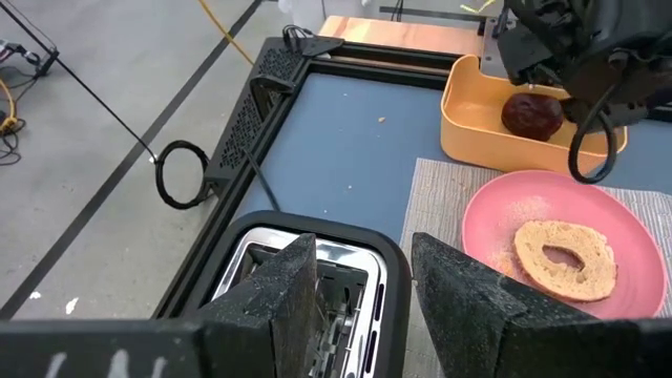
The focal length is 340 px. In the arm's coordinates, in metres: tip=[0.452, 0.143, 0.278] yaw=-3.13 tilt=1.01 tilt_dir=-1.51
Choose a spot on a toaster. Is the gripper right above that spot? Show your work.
Toaster: at (395, 306)
Spot straight below the gripper: (372, 333)
Gap right in the picture ≈ 0.013 m
Gap up in the picture ≈ 0.015 m
Picture right, in the arm's axes = (cos(yaw), sin(yaw)) = (cos(-3.13), sin(-3.13)) = (-1.000, -0.012)
Picture up, in the arm's axes = (-sin(yaw), cos(yaw)) = (0.012, -1.000)
Move = gap right * picture right + gap up * picture up = 0.013 * (-1.000, -0.012) + 0.015 * (0.012, -1.000) = (-0.013, -0.015) m
Goal = tip + move = (0.452, 0.143) + (-0.013, -0.015) = (0.439, 0.128) m
Length of the move = sqrt((-0.013)^2 + (-0.015)^2) = 0.01985 m
Lined up (within 0.02 m)? 0.01985 < 0.02, so yes
